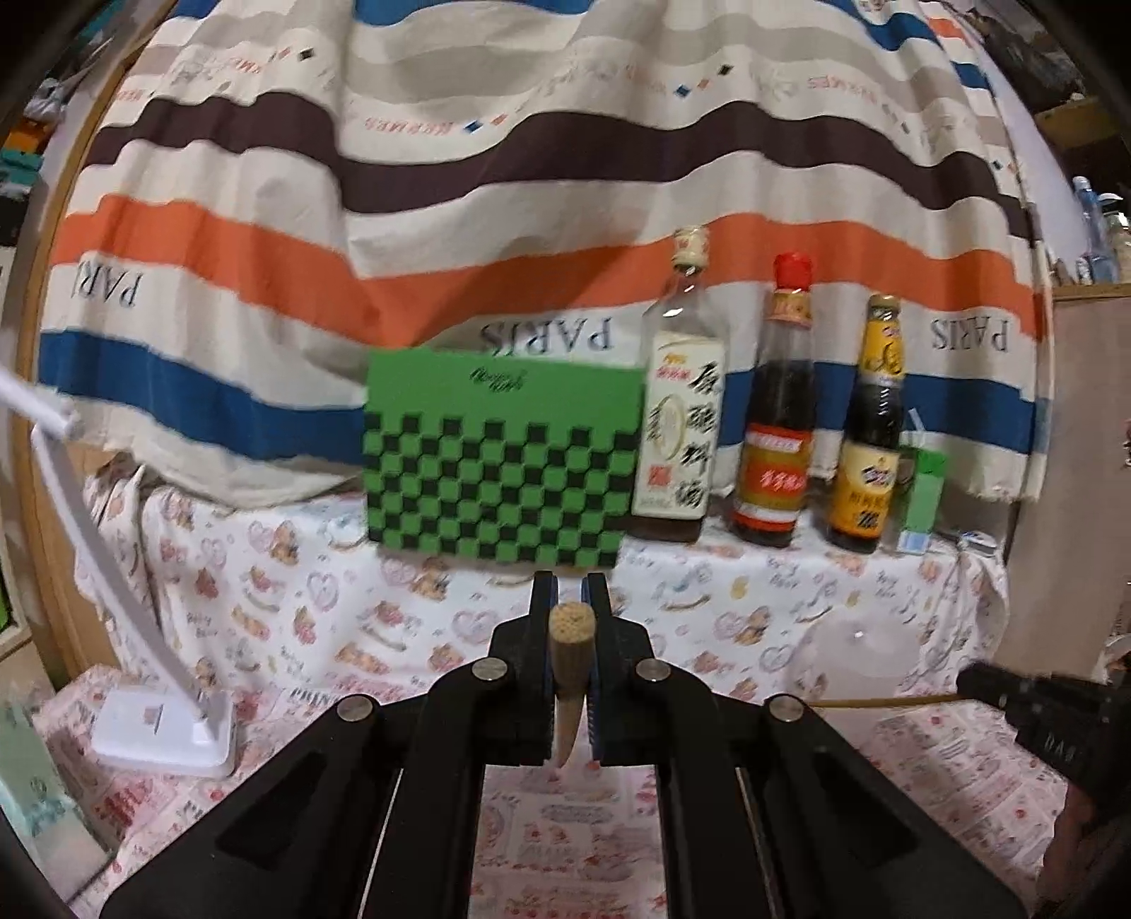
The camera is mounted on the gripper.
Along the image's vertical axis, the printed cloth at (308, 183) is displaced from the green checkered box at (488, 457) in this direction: up.
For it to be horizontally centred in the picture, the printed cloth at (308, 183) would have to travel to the right.
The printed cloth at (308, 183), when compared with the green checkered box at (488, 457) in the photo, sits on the left.
